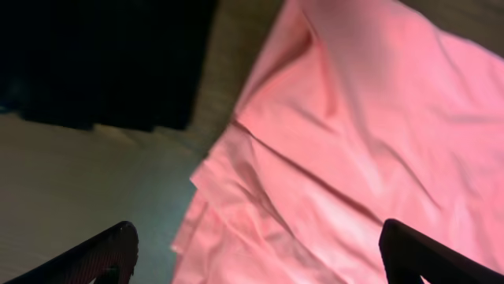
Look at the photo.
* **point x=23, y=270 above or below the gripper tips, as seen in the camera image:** Below.
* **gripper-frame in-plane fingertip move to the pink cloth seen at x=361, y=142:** Right: 10.5 cm, down: 3.8 cm.
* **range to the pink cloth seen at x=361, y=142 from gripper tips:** 19.0 cm.
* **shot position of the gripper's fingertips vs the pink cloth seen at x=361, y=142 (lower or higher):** Lower.
